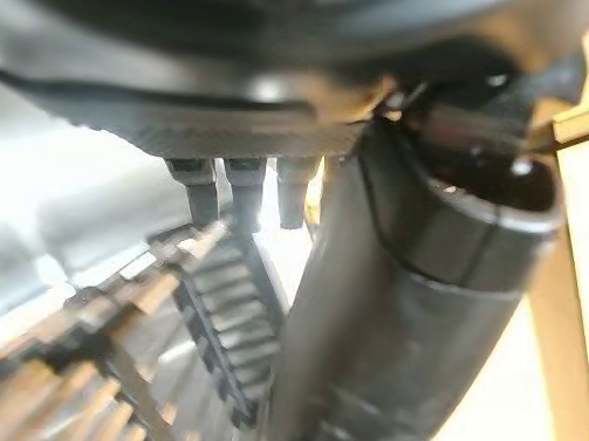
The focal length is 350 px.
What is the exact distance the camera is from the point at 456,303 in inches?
1.84

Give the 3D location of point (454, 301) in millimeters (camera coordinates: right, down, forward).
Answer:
(21, 11, 47)

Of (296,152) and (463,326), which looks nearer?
(463,326)

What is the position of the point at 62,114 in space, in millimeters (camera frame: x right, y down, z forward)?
(-41, -19, 64)

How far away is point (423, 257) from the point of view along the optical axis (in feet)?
0.15

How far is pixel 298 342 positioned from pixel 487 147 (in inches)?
1.74

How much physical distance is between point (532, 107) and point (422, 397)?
1.78 inches

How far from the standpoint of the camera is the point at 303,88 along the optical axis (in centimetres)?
5.6

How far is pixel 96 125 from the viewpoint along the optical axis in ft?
0.23

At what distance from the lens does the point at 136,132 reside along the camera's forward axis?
7.1cm

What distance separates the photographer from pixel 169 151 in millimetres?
80

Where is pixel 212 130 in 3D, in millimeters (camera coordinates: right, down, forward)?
(-16, -17, 69)

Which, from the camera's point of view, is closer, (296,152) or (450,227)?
(450,227)

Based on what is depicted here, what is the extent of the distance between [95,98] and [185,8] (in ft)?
0.08

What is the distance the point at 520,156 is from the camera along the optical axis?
5.4 cm

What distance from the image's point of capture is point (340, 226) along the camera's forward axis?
55mm

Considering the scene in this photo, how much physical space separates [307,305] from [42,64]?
55 millimetres

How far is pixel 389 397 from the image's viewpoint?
54 millimetres

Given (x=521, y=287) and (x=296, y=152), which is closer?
(x=521, y=287)
